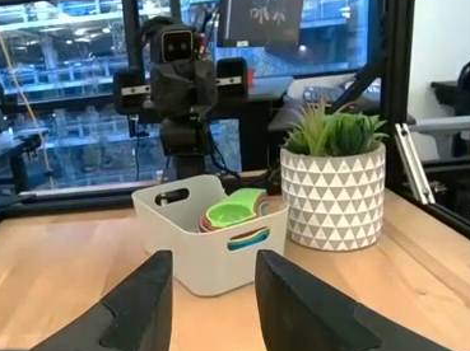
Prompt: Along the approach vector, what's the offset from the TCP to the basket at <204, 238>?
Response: About 29.4 centimetres

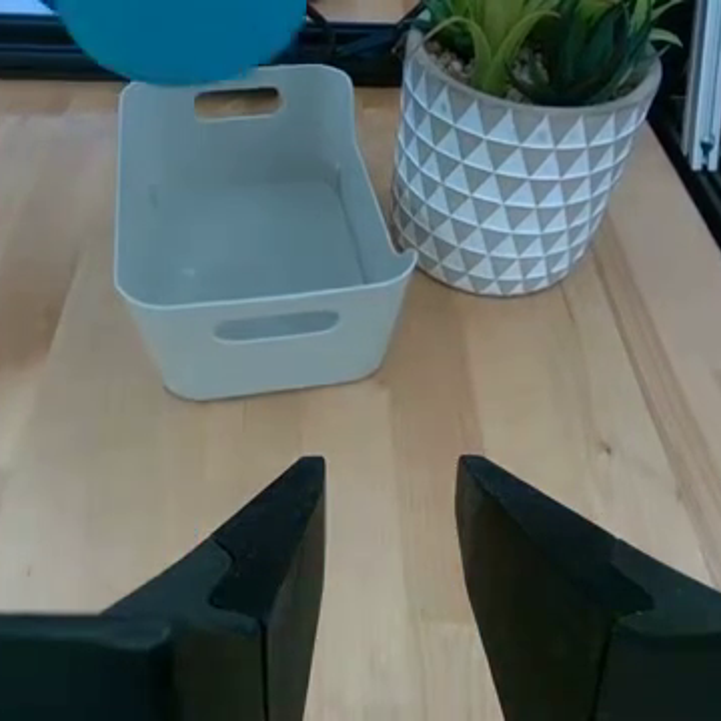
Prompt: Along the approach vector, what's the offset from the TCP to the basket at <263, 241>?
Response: About 32.5 centimetres

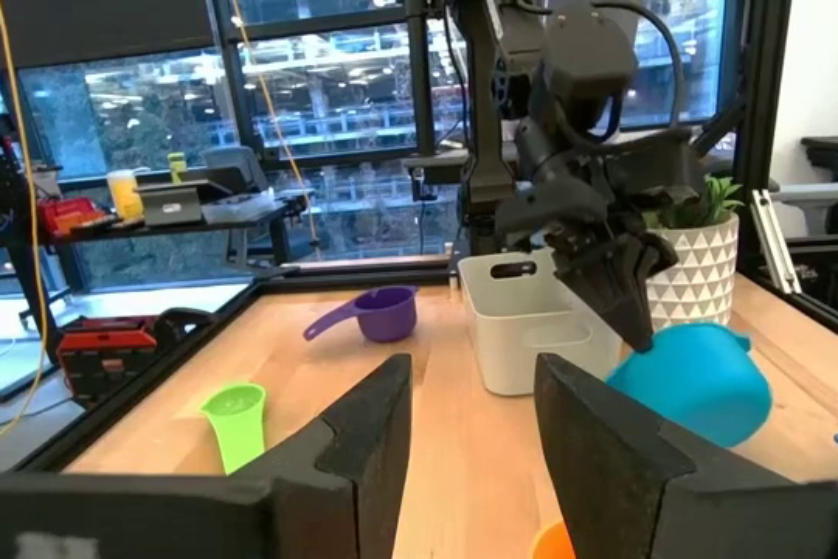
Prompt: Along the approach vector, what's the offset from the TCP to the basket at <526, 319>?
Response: About 29.4 centimetres

